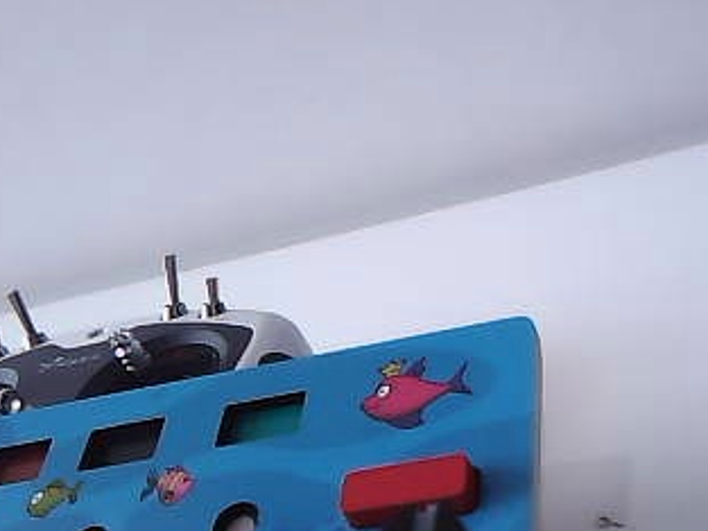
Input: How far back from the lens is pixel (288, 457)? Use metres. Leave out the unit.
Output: 0.275
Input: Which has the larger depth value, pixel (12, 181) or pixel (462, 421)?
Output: pixel (12, 181)
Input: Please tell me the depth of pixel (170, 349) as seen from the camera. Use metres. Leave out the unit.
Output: 0.376
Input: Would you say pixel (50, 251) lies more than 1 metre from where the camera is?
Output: no
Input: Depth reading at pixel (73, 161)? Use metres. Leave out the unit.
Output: 0.646
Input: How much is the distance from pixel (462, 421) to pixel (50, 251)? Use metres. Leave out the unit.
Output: 0.484
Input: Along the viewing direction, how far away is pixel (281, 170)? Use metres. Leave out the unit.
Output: 0.624
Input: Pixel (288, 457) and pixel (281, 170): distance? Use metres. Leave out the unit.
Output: 0.366
